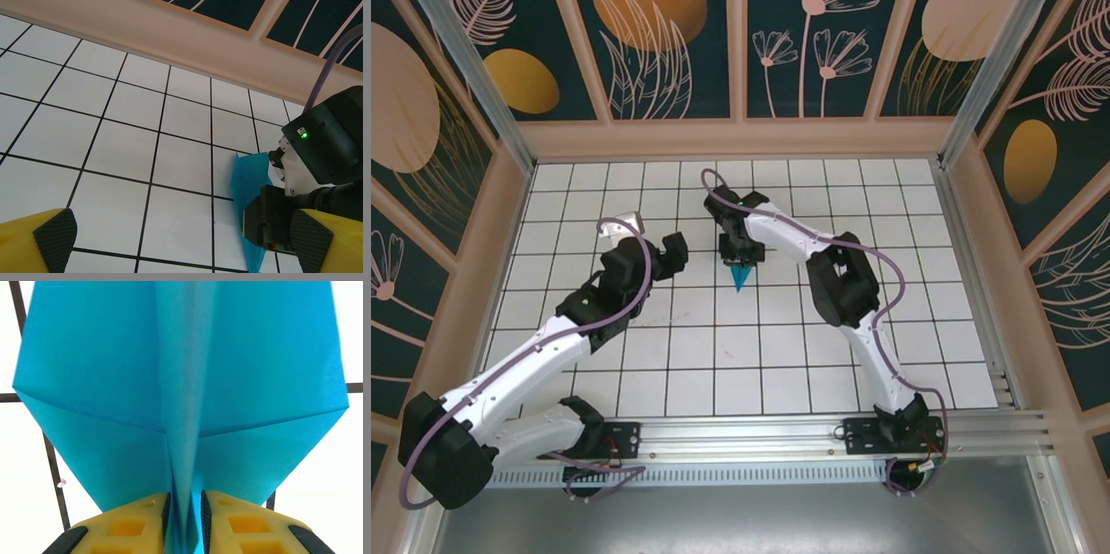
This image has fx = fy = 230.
[INFO] end effector tip to the plane @ (247, 182) distance: 30 cm
